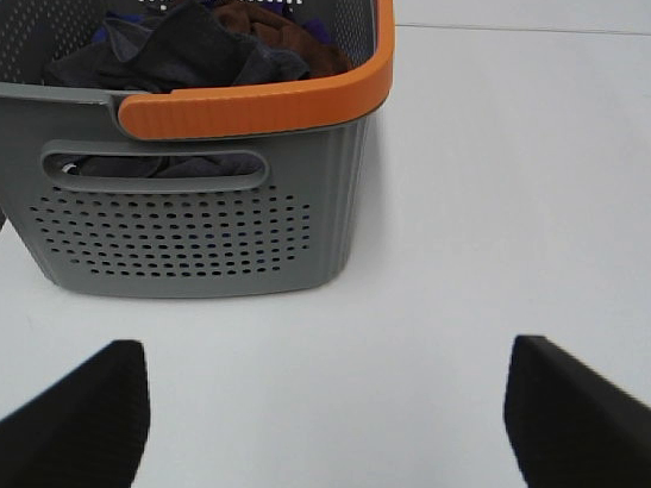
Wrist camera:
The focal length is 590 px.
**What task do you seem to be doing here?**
I seem to be handling cloth items kept in a basket.

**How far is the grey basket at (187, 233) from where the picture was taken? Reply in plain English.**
That's 14.5 inches.

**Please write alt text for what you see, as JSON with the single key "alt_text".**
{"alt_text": "Wrist camera view of a grey and orange basket of crumpled cloths on a white surface, with two dark gripper fingers in the foreground."}

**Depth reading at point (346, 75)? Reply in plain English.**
Estimated at 11.5 inches.

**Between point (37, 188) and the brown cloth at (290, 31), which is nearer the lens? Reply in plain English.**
That would be point (37, 188).

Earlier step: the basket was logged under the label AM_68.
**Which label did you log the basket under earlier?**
The label AM_68.

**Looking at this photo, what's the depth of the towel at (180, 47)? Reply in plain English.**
Somewhere near 16.8 inches.

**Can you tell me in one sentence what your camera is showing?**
A grey plastic basket with an orange rim piece, filled with dark and brown cloths, sits on a white surface, with two dark gripper fingers at the bottom of the view.

